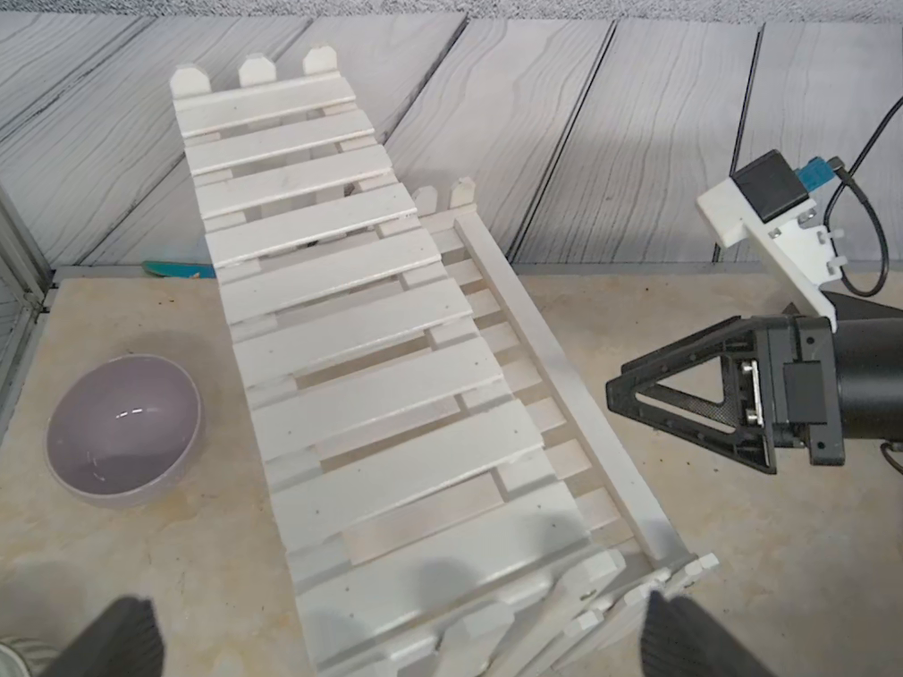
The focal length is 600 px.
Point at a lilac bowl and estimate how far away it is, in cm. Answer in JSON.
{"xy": [123, 432], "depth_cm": 49.7}
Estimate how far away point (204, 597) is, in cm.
44.0
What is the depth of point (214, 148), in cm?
31.4
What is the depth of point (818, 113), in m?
0.543
